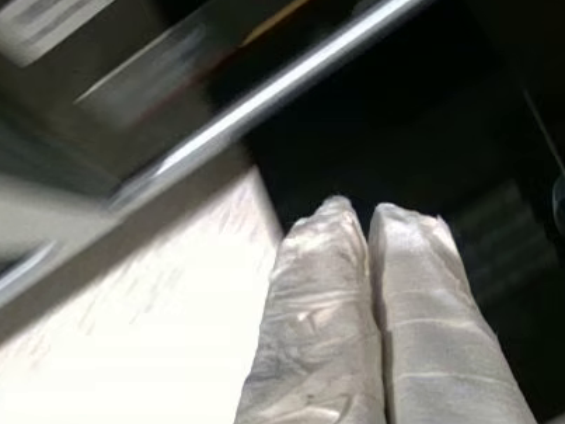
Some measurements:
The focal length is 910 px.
Is the spot at (345, 104) at a shallower depth than the spot at (13, 136)?
A: Yes B: No
B

Which of these is closer to the viewer: the spot at (76, 282) or the spot at (302, 37)?
A: the spot at (76, 282) B: the spot at (302, 37)
B

depth of the spot at (77, 170)
A: 32.1 cm B: 20.8 cm
B

How far away from the viewer does the spot at (229, 59) sit?
A: 20.3 cm B: 2.2 cm C: 9.6 cm D: 4.6 cm
A

If I'm looking through this camera, how far away is the spot at (546, 330)?
A: 20.0 cm B: 100.6 cm C: 34.3 cm D: 58.7 cm
A

How distant is the spot at (302, 37) from the spot at (229, 59)?
A: 3.7 cm B: 1.8 cm
B

